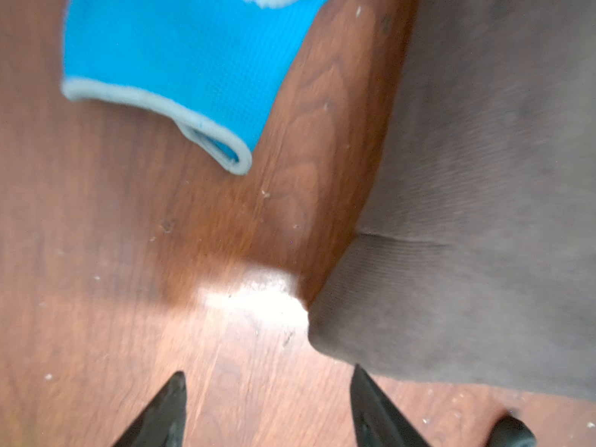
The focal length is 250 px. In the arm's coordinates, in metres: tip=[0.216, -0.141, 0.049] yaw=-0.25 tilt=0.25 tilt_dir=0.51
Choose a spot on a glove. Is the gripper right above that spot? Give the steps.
Glove: pixel (180, 71)
Where the gripper would land: (258, 316)
Error right in the picture ≈ -0.025 m
Error up in the picture ≈ 0.100 m
Picture right, in the arm's axes = (cos(yaw), sin(yaw)) = (cos(-0.25), sin(-0.25)) = (0.969, -0.247)
Picture up, in the arm's axes = (-sin(yaw), cos(yaw)) = (0.247, 0.969)
Move = error right · picture right + error up · picture up = -0.025 · (0.969, -0.247) + 0.100 · (0.247, 0.969) = (0.000, 0.103) m
Target = tip + move = (0.216, -0.141) + (0.000, 0.103) = (0.216, -0.038) m
Length of the move = √(0.000² + 0.103²) = 0.103 m
Lined up (within 0.02 m)? 0.103 ≥ 0.02, so no
